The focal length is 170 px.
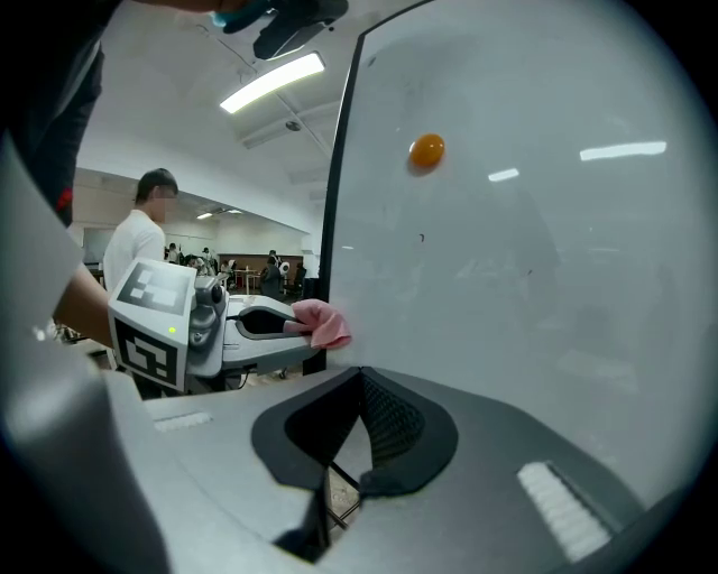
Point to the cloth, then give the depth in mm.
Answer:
(322, 321), 157 mm

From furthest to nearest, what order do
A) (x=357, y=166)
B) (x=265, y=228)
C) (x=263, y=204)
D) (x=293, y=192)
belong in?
(x=265, y=228)
(x=293, y=192)
(x=263, y=204)
(x=357, y=166)

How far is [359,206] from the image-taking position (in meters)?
0.18

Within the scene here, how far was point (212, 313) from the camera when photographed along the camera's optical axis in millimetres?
106

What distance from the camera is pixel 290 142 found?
2461 mm

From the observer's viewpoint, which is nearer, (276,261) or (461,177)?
(461,177)

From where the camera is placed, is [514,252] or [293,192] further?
[293,192]

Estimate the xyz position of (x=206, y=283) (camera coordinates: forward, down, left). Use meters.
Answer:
(0.110, -0.002, 0.129)

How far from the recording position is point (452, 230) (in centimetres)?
12.1

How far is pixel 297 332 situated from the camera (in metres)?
0.15

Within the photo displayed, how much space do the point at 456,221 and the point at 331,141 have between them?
3.55 m

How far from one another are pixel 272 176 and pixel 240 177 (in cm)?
84.7

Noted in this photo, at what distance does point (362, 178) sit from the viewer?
17.3 cm

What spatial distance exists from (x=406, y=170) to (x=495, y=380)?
19.9cm

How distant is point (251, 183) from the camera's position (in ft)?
9.04

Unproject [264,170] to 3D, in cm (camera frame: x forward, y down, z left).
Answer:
(293.2, -248.4, 214.5)

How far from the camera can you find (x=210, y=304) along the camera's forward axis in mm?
109

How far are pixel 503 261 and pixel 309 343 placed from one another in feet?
0.56
